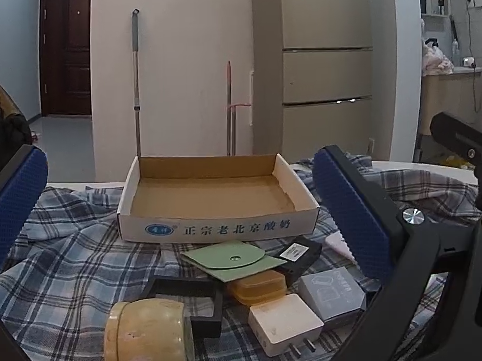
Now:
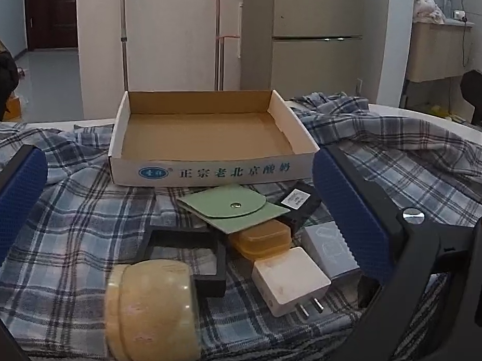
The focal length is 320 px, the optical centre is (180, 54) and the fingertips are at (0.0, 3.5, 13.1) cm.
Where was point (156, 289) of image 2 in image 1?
[153, 320]
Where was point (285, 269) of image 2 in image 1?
[280, 313]
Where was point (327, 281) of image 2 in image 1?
[320, 323]
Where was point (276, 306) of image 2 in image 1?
[270, 346]
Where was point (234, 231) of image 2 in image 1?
[232, 280]
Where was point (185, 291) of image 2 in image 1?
[179, 325]
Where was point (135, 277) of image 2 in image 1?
[134, 310]
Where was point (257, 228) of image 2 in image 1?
[254, 277]
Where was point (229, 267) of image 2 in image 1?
[226, 313]
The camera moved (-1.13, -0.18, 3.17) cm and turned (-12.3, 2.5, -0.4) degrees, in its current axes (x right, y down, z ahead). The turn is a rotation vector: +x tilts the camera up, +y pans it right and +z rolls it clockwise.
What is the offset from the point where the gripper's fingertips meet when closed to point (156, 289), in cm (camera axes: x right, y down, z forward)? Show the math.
In image 1: (153, 320)
Lens distortion: too large to triangulate
Estimated depth ~ 13.6 cm
Right of the camera ~ -1.3 cm
Down from the camera ~ 12.5 cm
Offset = (right, down, depth) - fingertips = (-1.3, 12.5, 13.6) - (0.0, 3.5, 13.1) = (-1.3, 9.0, 0.5) cm
Is that point where the fingertips would close? no
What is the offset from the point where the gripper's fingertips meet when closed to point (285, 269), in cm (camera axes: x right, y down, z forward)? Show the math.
In image 1: (280, 313)
Lens distortion: too large to triangulate
Estimated depth ~ 19.2 cm
Right of the camera ~ 7.9 cm
Down from the camera ~ 16.3 cm
Offset = (right, down, depth) - fingertips = (7.9, 16.3, 19.2) - (0.0, 3.5, 13.1) = (7.9, 12.8, 6.1) cm
Is that point where the fingertips would close? no
